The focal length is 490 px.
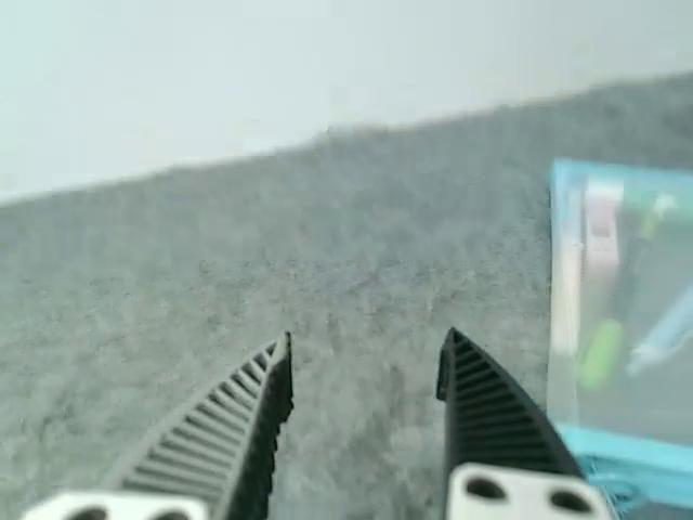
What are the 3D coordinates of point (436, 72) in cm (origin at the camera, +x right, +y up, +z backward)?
(7.0, 14.6, -37.6)

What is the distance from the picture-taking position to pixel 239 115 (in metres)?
0.380

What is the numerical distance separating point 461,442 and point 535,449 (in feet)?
0.041

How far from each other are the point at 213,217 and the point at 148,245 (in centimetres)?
4.4

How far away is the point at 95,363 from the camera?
0.816ft

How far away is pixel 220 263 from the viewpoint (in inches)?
11.29

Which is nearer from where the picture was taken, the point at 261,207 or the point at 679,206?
the point at 679,206

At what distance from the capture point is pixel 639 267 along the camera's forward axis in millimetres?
238

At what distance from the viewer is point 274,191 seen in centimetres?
33.1

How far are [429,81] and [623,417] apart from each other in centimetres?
27.8

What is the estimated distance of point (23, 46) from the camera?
0.311 metres

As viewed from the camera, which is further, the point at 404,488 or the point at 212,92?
the point at 212,92

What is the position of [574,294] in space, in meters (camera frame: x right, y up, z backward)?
(0.109, -0.015, -0.234)

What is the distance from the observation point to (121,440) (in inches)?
8.52

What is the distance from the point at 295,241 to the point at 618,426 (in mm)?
185

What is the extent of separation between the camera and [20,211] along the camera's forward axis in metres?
0.357

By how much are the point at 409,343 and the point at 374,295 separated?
35mm

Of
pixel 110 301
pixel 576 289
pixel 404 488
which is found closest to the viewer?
pixel 404 488

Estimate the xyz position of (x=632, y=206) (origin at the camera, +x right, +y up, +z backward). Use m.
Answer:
(0.155, 0.031, -0.265)

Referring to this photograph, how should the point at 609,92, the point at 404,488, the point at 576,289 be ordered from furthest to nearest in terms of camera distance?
the point at 609,92
the point at 576,289
the point at 404,488

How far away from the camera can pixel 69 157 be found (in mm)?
366

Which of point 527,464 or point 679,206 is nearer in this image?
point 527,464

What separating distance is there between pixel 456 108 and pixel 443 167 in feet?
0.262
